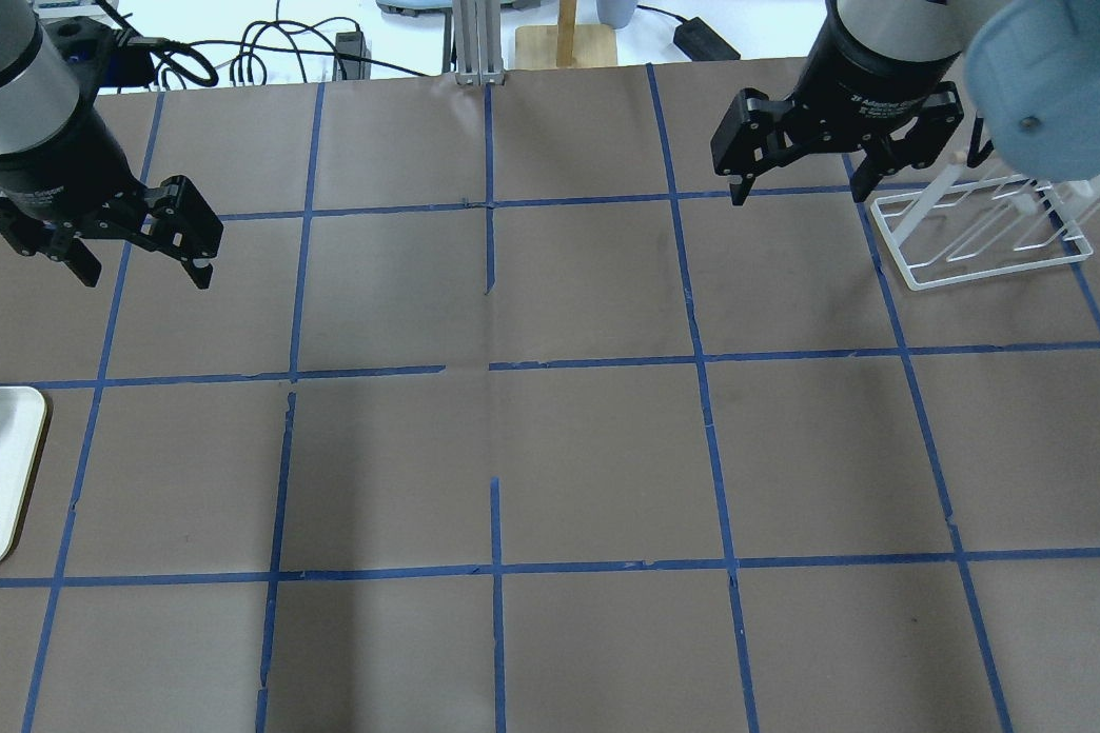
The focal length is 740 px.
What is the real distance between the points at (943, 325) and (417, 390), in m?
0.627
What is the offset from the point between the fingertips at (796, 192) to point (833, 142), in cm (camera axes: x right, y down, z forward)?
-0.7, -1.4, -7.5
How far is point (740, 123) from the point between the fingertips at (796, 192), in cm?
11.5
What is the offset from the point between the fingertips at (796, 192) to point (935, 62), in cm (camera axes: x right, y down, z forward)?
0.9, -3.2, -15.8
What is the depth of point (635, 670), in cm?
73.9
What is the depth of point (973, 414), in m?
0.828
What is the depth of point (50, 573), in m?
0.808
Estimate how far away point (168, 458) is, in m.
0.861
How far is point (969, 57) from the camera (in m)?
0.292
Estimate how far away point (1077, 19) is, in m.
0.252
